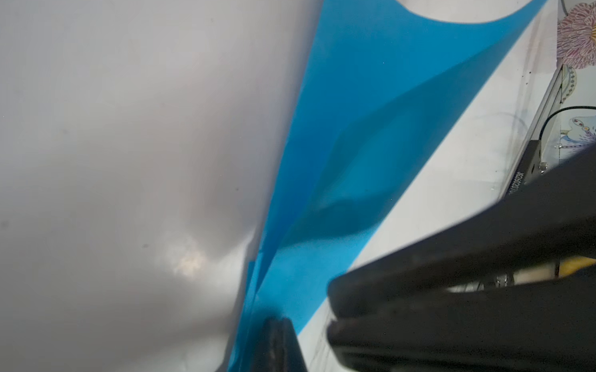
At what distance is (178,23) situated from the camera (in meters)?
0.062

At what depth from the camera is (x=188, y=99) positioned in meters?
0.066

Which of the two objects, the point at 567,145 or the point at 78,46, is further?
the point at 567,145

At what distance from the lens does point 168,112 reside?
6.3 centimetres

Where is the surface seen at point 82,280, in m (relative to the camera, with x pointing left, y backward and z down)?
(0.049, -0.057, 0.020)

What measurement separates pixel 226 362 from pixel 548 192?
0.310 feet

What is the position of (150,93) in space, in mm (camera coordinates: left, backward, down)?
(35, -60, -20)

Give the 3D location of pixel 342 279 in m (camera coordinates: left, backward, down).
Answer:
(-0.010, -0.063, 0.020)

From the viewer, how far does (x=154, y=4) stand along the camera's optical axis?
5.8cm

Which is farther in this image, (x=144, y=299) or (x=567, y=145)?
(x=567, y=145)

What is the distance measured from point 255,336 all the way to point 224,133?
0.066 metres

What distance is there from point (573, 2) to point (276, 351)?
2.079 feet

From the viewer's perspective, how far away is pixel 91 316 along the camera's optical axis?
0.059 meters

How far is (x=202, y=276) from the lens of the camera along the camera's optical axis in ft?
0.258

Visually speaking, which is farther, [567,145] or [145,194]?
[567,145]

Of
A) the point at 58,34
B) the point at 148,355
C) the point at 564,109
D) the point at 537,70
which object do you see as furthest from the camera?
the point at 564,109

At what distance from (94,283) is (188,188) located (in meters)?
0.029

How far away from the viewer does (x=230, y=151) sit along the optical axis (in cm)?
7.7

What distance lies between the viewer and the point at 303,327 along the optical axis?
10.7cm

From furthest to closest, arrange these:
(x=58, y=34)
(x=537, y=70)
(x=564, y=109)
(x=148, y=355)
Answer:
(x=564, y=109), (x=537, y=70), (x=148, y=355), (x=58, y=34)

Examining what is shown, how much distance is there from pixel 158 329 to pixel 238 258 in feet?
0.094

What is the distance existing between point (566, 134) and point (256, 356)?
0.700 metres

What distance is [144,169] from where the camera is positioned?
6.2 cm
